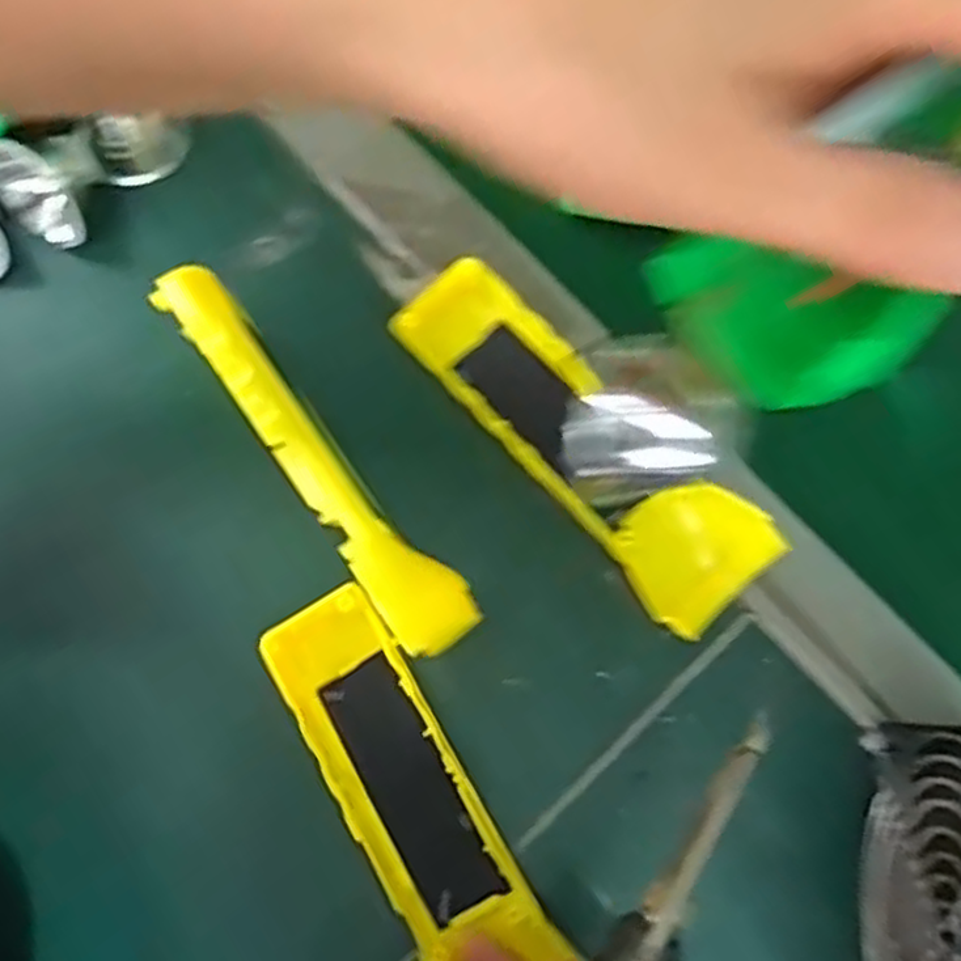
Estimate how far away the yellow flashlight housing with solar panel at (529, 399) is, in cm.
34.0
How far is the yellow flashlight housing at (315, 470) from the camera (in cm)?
32.6
